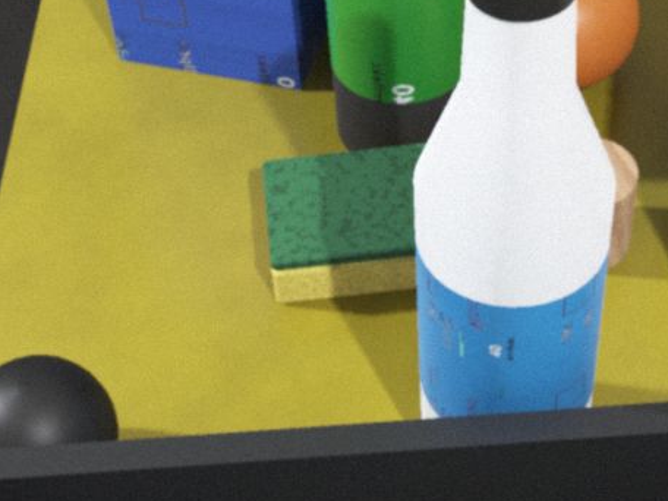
**quick check: the bottle near <513, 185> or the sponge near <342, 223> closer to cam? Tell me briefly.**
Closer: the bottle

**the point at <469, 229> further than 20 cm from cam**
yes

**Which one is deeper in the image, the point at <37, 406> or the point at <271, 189>? Tell me briefly.**
It would be the point at <271, 189>.

**What's the length of the vector from the point at <636, 450> to the sponge near <342, 223>? Tell me briefly.**
Best guess: 16.8 cm.

**How far back from the lens is the point at <636, 450>? Tell me briefly.**
Depth: 48.4 cm.

**Based on this photo, what's the distance between the point at <469, 229> and the bottle near <513, 185>? Tell me briefly.**
I'd say 2.0 cm.

**how far away is the point at <59, 447> from the point at <271, 189>
Tell me briefly.**
It comes to 17.0 cm.

**Camera-to-point at <506, 286> range? Tell me briefly.**
Looks like 45.5 cm.

